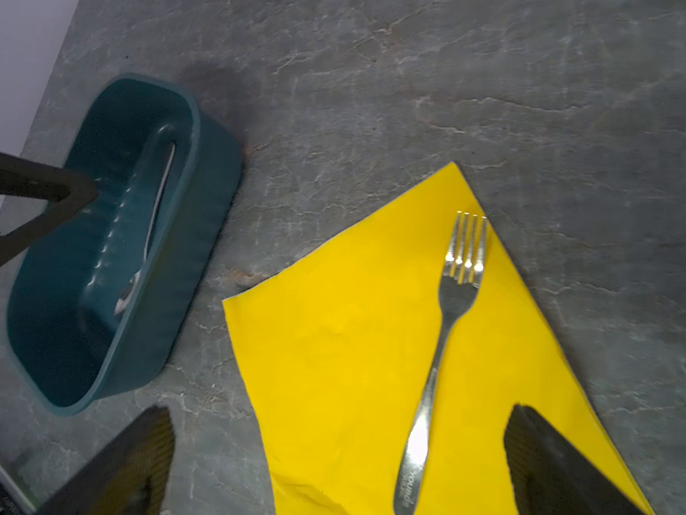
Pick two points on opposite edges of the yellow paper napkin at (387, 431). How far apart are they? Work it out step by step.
Physical size ≈ 19.6 cm
Opposite edges: (274, 495), (554, 337)
Size in pixels = √((554 − 274)² + (495 − 337)²) = 322 px
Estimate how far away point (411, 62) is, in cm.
29.2
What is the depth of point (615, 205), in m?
0.211
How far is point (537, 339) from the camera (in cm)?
20.9
